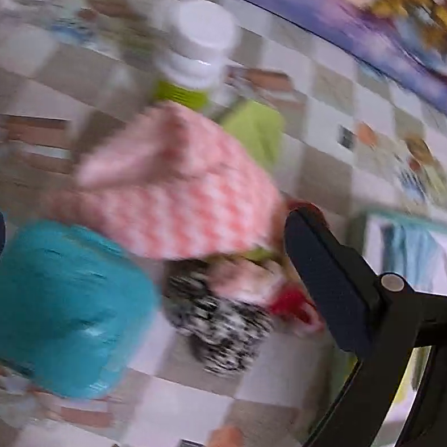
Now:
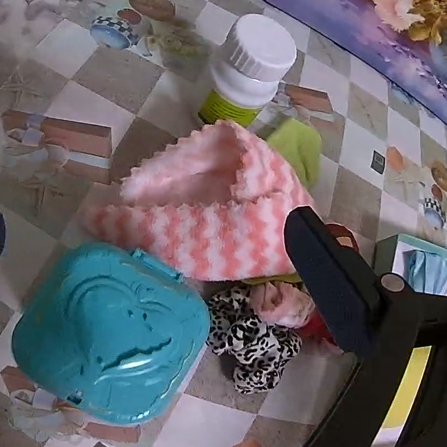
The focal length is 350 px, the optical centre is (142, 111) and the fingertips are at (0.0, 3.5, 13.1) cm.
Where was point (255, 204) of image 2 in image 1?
[199, 180]
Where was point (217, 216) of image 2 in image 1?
[165, 194]
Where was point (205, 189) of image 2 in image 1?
[154, 170]
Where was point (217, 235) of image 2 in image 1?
[166, 213]
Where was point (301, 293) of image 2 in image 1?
[263, 270]
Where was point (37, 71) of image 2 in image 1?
[0, 74]
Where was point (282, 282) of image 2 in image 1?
[241, 258]
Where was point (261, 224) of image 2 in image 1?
[208, 199]
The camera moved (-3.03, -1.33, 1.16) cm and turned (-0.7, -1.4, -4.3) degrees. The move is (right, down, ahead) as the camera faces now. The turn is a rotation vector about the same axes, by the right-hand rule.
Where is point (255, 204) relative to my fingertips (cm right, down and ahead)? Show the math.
Same point in image 1: (199, 180)
Lens distortion: too large to triangulate
Depth ≈ 19.4 cm
Right of the camera ≈ 6.7 cm
Down from the camera ≈ 5.5 cm
From the fingertips = (right, down, depth) − fingertips = (6.7, 5.5, 19.4) − (0.0, 3.5, 13.1) = (6.7, 2.0, 6.3) cm
Between the fingers? no
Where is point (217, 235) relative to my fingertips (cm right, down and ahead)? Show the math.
Same point in image 1: (166, 213)
Lens distortion: too large to triangulate
Depth ≈ 20.1 cm
Right of the camera ≈ 4.6 cm
Down from the camera ≈ 7.6 cm
From the fingertips = (right, down, depth) − fingertips = (4.6, 7.6, 20.1) − (0.0, 3.5, 13.1) = (4.6, 4.1, 7.0) cm
Between the fingers? no
